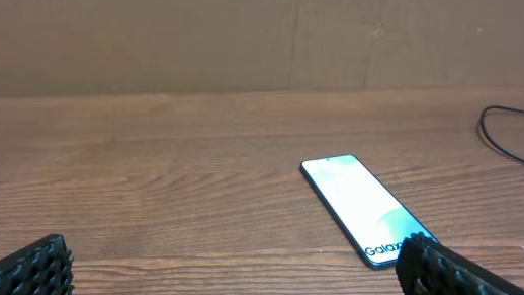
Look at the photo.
Operator: Along the approach direction, how far is the phone past the fingertips?
Robot: roughly 18.1 cm
Operator: sideways offset the phone vs gripper
Robot: 14.6 cm to the right
